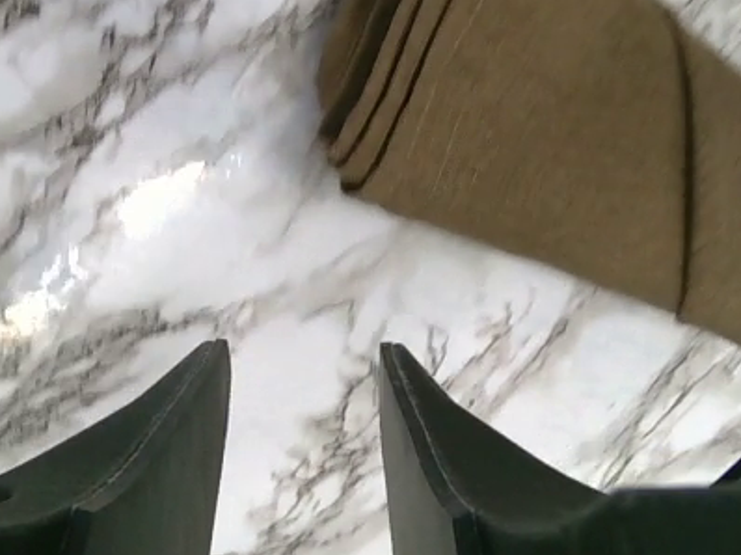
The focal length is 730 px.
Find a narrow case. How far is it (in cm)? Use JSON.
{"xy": [589, 166], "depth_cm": 22.0}
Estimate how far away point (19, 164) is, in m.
0.183
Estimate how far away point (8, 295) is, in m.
0.196
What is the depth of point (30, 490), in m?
0.075
